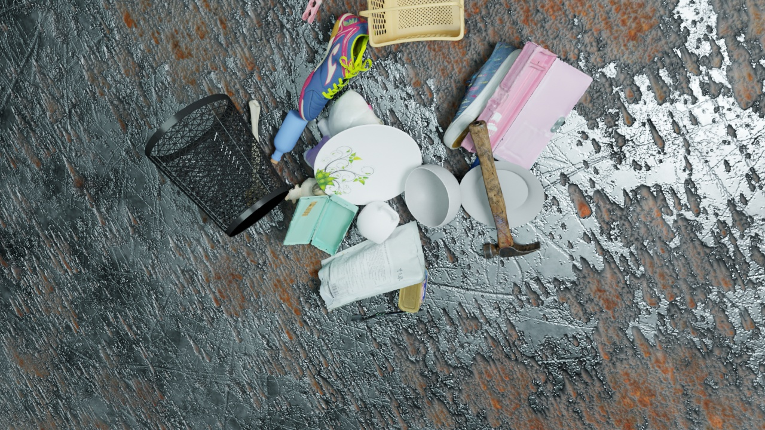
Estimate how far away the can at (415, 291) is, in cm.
126.2
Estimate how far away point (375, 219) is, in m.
1.17
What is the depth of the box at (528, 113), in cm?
107.1
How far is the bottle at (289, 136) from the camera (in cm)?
125.7
